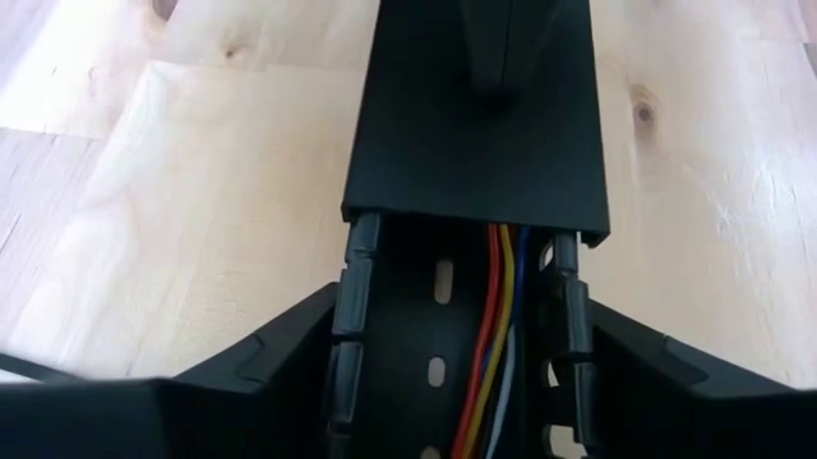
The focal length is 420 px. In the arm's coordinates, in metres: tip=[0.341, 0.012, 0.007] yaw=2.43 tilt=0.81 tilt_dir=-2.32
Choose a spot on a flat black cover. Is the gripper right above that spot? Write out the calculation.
Flat black cover: pixel (472, 142)
Going straight down, the gripper lands at: (449, 306)
Offset right in the image ≈ 0.001 m
Offset up in the image ≈ 0.022 m
Image right, in the arm's axes = (cos(yaw), sin(yaw)) = (cos(2.43), sin(2.43)) = (-0.757, 0.653)
Image up, in the arm's axes = (-sin(yaw), cos(yaw)) = (-0.653, -0.757)
Move = offset right * image right + offset up * image up = 0.001 * (-0.757, 0.653) + 0.022 * (-0.653, -0.757) = (-0.015, -0.016) m
Target = tip + move = (0.341, 0.012) + (-0.015, -0.016) = (0.326, -0.004) m
Distance to move = sqrt((-0.015)^2 + (-0.016)^2) = 0.022 m
Lined up (within 0.02 m)? 0.022 >= 0.02, so no
